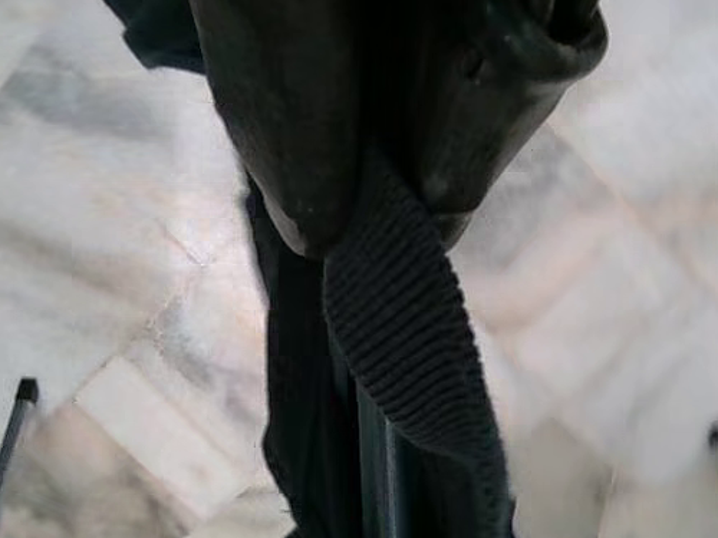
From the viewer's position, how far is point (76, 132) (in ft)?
2.33

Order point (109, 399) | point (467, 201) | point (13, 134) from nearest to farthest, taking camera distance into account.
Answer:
point (467, 201) → point (13, 134) → point (109, 399)

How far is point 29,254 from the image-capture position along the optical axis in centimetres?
76.1

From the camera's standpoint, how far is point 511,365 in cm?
86.8

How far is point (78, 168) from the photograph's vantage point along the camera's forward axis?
0.73 meters

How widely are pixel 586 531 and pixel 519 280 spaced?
1.727ft

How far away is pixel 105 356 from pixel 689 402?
3.003 ft

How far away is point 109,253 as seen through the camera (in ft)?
2.52

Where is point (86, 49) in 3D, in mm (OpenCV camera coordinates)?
(-322, -259, 678)

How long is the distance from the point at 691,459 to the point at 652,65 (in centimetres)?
65.3

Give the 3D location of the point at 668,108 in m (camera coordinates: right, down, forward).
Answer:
(0.398, -0.206, 0.749)

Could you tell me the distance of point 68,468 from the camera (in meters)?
0.90

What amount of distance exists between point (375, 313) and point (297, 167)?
0.02 m

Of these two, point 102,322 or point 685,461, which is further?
point 685,461

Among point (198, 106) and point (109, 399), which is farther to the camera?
point (109, 399)

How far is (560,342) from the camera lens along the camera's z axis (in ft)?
2.82

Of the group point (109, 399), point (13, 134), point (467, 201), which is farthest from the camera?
point (109, 399)

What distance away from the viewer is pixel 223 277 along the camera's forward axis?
791mm

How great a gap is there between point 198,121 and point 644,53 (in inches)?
21.94

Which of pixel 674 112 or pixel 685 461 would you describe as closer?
pixel 674 112

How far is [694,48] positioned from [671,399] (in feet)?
1.72

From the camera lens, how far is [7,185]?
72.7 cm

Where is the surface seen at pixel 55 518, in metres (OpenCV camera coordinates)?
(-0.522, 0.430, 0.945)
